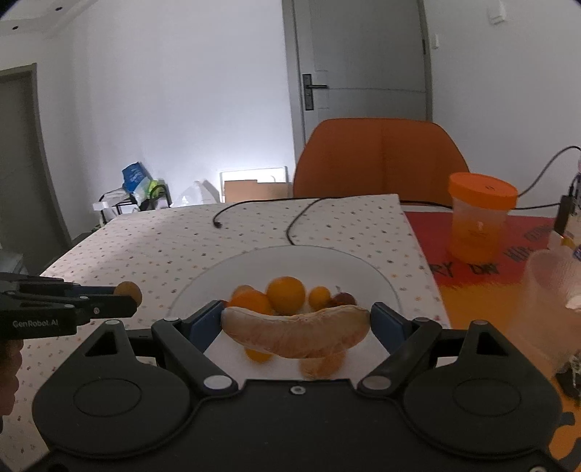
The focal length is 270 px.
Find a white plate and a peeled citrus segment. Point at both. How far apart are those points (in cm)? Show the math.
White plate: at (315, 266), depth ≈ 30.0 cm
Peeled citrus segment: at (323, 333), depth ≈ 11.9 cm
Gap in the image plane ≈ 1.5 cm
Depth gap = 30.0 − 11.9 = 18.1 cm
Straight-line distance = √(gap in the image plane² + depth gap²) = √(1.5² + 18.1²) = 18.2 cm
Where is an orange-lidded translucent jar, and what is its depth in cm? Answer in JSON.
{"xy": [483, 200], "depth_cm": 26.9}
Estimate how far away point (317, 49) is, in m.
1.339
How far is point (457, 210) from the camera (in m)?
0.314
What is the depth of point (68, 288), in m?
0.167
